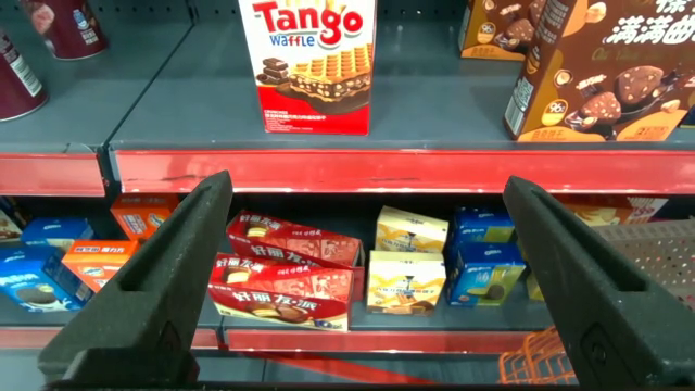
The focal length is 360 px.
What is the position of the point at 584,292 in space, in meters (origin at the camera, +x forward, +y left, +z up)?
(0.082, -0.057, -0.023)

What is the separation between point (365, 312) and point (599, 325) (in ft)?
2.006

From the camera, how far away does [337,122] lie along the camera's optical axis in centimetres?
35.5

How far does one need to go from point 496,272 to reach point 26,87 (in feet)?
2.346

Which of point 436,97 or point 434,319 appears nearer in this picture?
point 436,97

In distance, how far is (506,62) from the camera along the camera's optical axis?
477mm

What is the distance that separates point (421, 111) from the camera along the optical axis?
1.288ft

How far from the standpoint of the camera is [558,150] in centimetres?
34.8

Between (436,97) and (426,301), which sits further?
(426,301)

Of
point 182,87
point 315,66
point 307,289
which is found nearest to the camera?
point 315,66

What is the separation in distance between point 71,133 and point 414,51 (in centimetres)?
42.2

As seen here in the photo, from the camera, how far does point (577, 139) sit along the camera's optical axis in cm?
35.3

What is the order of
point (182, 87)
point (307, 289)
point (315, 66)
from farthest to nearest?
point (307, 289) → point (182, 87) → point (315, 66)

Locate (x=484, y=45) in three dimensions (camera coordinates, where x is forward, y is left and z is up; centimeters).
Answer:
(47.2, -19.1, 19.9)

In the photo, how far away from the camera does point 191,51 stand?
49.2 centimetres

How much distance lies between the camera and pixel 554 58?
30.4 cm

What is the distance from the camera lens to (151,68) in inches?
18.09

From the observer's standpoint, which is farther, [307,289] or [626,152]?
[307,289]

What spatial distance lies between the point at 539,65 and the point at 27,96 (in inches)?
20.82

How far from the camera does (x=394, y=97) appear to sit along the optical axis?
41.1cm

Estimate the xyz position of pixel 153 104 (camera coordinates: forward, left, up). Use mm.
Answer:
(399, 211, 100)

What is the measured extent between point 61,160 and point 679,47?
1.875ft
